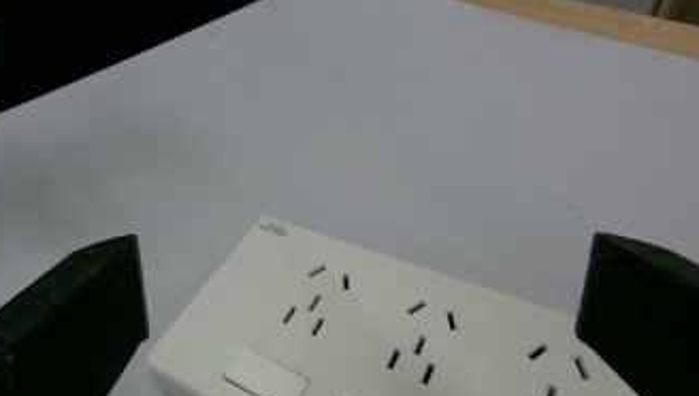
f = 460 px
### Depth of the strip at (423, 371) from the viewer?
Roughly 15.9 centimeters.

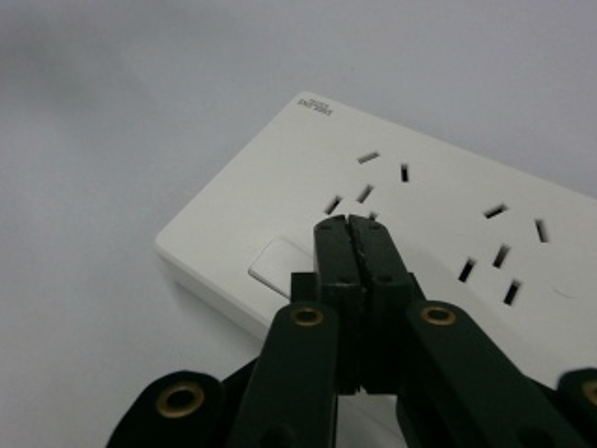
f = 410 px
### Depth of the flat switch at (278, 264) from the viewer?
Roughly 11.8 centimeters.

